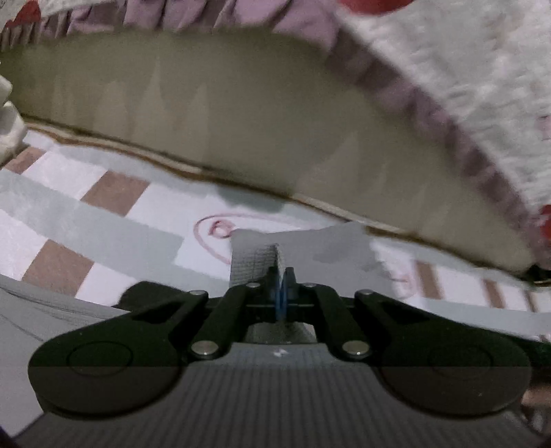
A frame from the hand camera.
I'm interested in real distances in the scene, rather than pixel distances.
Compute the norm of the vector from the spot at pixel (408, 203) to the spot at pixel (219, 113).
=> 29.1 centimetres
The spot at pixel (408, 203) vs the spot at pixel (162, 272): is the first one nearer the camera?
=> no
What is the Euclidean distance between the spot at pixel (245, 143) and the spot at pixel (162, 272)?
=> 19.1 centimetres
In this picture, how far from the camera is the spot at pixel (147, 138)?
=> 32.9 centimetres
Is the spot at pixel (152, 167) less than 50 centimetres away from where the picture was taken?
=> yes
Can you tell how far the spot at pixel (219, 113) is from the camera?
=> 29.9 centimetres
